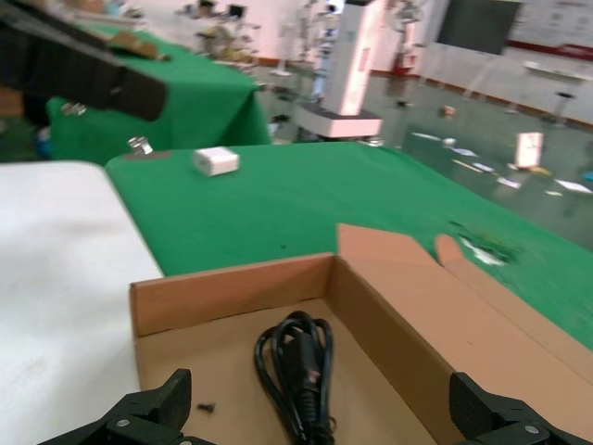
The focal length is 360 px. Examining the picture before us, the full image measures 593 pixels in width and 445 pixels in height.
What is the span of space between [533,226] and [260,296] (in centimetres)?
51.5

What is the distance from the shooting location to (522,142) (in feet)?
11.318

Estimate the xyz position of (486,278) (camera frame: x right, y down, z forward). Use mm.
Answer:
(226, 64, 433)

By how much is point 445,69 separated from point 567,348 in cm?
729.3

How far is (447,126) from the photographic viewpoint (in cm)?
467.5

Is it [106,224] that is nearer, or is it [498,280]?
[106,224]

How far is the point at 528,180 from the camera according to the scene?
335.9cm

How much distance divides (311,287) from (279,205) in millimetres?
198

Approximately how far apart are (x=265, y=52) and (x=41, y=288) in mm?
6198

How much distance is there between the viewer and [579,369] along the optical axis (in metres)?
0.325

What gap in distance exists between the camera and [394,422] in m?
0.258

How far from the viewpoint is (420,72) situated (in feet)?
22.731

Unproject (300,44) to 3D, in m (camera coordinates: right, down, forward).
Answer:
(0.037, -3.061, 6.113)

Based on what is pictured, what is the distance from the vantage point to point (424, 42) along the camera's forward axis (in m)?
6.739

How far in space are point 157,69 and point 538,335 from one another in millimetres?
1156

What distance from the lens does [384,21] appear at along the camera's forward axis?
2947 mm

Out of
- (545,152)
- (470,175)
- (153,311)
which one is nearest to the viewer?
(153,311)

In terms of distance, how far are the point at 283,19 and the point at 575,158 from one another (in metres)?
4.533

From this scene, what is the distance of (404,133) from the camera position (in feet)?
13.449

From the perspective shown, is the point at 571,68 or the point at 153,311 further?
the point at 571,68

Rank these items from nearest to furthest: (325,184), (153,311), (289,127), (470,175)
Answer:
(153,311), (325,184), (470,175), (289,127)

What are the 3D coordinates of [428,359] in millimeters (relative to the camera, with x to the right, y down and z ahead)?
(91, 94, 253)

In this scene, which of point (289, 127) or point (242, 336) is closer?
point (242, 336)
